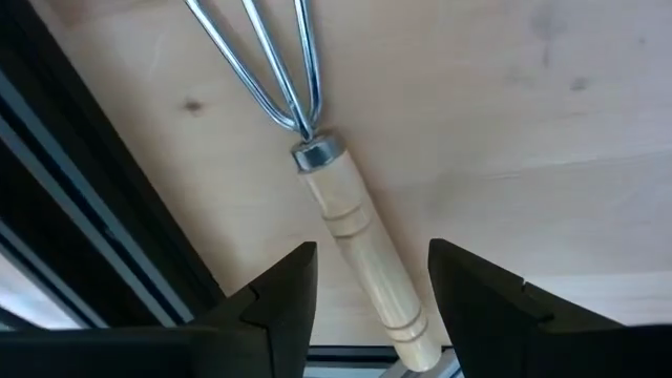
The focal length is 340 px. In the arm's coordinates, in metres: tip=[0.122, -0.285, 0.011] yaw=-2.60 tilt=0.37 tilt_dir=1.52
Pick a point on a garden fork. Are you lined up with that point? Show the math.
Garden fork: at (352, 247)
Spot straight below the gripper: (370, 248)
Gap right in the picture ≈ -0.006 m
Gap up in the picture ≈ 0.000 m
Picture right, in the arm's axes = (cos(yaw), sin(yaw)) = (cos(-2.60), sin(-2.60)) = (-0.857, -0.516)
Picture up, in the arm's axes = (-sin(yaw), cos(yaw)) = (0.516, -0.857)
Move = gap right × picture right + gap up × picture up = -0.006 × (-0.857, -0.516) + 0.000 × (0.516, -0.857) = (0.005, 0.003) m
Target = tip + move = (0.122, -0.285) + (0.005, 0.003) = (0.127, -0.282) m
Length of the move = √(0.005² + 0.003²) = 0.006 m
Lined up (within 0.02 m)? 0.006 < 0.02, so yes
